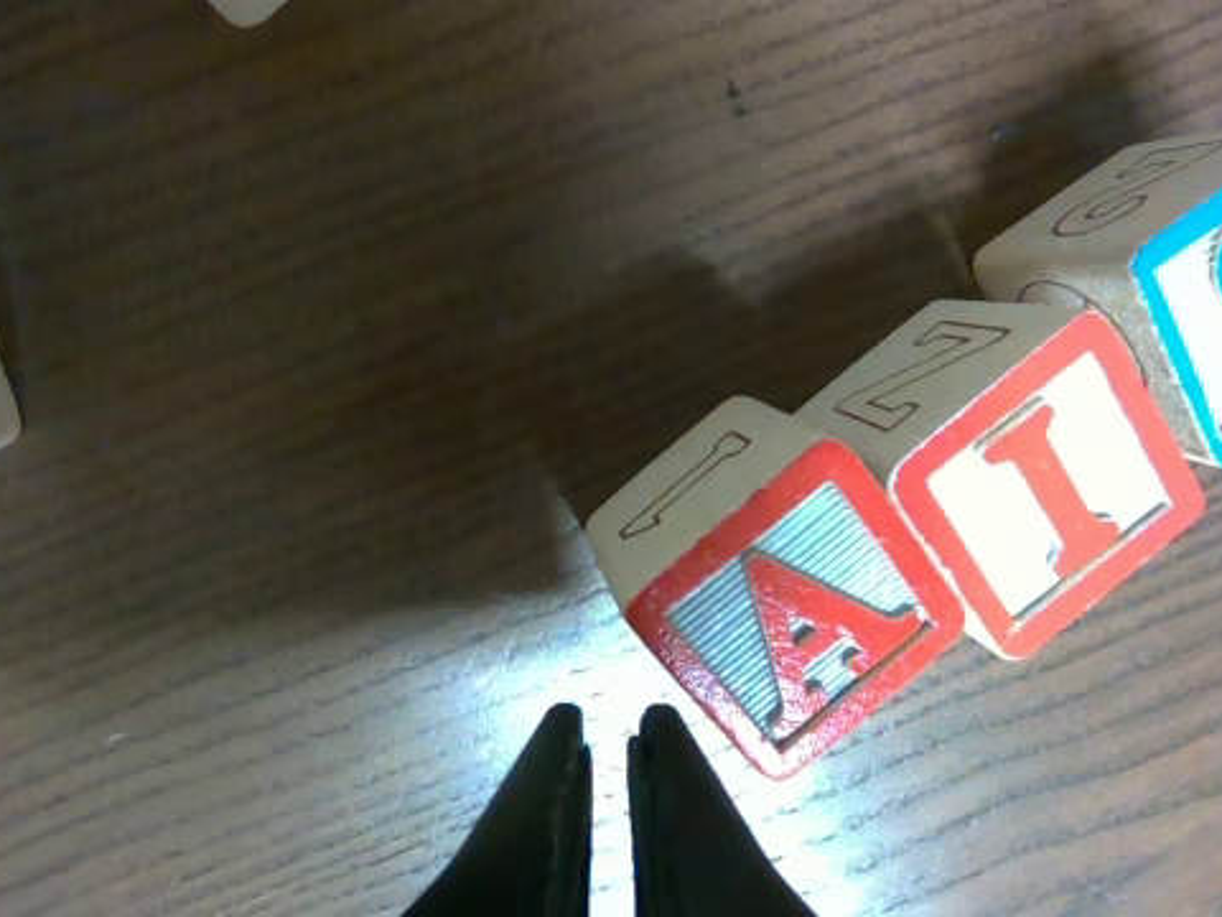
How wide is the cube at (996, 416) where the fingers would close on it, in millimeters? Roughly is fine. Number only.
30
distance from camera to the cube at (996, 416), in millimeters? Roughly is fine. Number only.
88
distance from camera to the block at (1218, 238), in millimeters? Roughly is fine. Number only.
89
